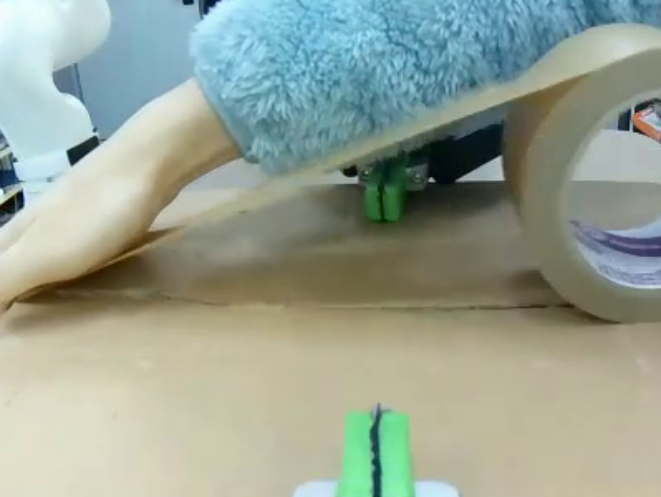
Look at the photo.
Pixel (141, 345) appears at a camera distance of 22.3 cm.
